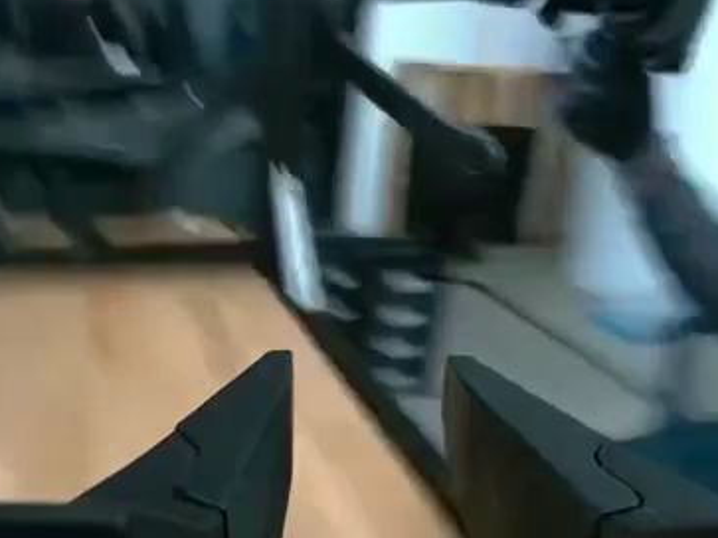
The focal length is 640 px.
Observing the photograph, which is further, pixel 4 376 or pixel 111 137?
pixel 111 137

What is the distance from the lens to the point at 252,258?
66.3cm

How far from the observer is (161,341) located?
472 mm

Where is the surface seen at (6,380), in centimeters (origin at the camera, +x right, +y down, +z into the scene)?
(-22.7, 7.2, 39.3)

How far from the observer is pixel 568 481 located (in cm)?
6.7

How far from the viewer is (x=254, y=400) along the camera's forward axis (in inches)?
3.33

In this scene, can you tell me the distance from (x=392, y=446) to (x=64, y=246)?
1.324 ft

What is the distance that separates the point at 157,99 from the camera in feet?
2.06

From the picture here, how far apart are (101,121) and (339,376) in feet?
1.20

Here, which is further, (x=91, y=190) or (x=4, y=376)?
(x=91, y=190)

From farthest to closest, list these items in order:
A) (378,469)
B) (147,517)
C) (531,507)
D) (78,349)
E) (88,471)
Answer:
(78,349), (378,469), (88,471), (531,507), (147,517)

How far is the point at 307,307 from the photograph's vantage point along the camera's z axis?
575 millimetres

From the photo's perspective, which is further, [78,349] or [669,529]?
[78,349]

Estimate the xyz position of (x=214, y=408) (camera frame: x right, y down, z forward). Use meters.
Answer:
(-0.019, 0.018, 0.081)

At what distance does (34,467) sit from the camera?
1.009 ft

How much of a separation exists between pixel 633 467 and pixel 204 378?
393 millimetres

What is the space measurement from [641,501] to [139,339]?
451 millimetres

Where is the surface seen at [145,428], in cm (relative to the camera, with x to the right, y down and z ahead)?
(-12.9, 9.6, 37.4)

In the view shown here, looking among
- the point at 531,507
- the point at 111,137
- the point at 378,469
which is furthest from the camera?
the point at 111,137

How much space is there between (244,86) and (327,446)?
403 mm

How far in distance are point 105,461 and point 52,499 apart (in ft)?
0.17

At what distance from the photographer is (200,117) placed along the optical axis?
2.117 ft

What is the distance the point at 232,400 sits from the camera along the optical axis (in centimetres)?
8.5
